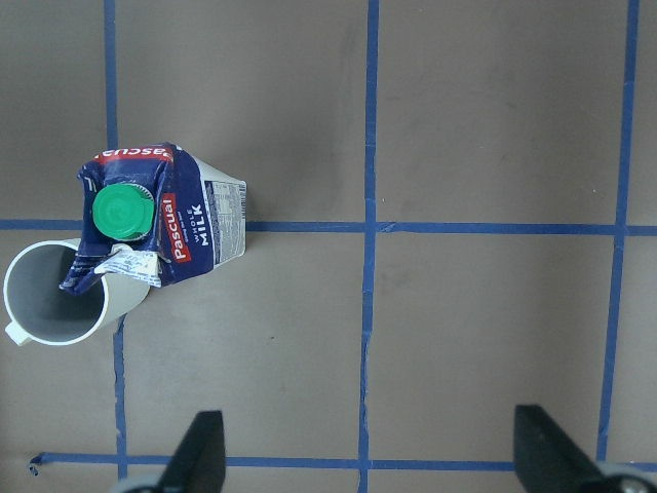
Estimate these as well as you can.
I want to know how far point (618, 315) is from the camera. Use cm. 46.2 cm
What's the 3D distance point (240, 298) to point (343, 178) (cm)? 15.3 cm
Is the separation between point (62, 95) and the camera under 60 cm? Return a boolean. True
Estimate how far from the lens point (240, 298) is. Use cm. 46.5 cm
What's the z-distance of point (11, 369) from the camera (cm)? 47.6 cm
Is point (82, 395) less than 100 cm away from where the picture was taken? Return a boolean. True
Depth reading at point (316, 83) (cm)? 44.2 cm
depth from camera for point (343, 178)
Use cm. 45.1 cm
